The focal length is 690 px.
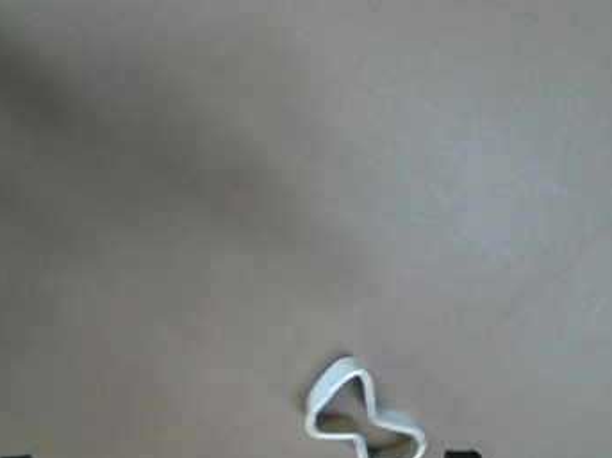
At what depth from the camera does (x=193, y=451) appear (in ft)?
1.131

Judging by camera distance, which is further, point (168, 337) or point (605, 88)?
point (168, 337)

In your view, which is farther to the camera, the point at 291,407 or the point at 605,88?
the point at 291,407

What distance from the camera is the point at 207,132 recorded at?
31.6 cm

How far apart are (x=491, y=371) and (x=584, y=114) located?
0.127 meters

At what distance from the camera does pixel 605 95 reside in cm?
31.1

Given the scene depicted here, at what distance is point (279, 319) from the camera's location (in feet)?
1.089

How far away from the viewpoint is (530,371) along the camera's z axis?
0.335m

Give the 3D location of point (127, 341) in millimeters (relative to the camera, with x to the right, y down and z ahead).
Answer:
(-87, 55, 335)

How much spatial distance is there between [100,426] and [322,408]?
4.36 inches

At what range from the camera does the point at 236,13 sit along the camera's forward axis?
30.6 cm

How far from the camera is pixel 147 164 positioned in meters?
0.319

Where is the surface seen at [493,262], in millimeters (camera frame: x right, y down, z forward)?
(87, 16, 325)

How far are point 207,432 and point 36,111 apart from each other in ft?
0.575

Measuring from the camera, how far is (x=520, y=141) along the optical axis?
1.033ft

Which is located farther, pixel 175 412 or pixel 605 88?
pixel 175 412

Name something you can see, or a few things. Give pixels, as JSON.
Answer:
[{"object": "whitish loop band", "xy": [361, 426]}]

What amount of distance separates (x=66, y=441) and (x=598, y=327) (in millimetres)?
266
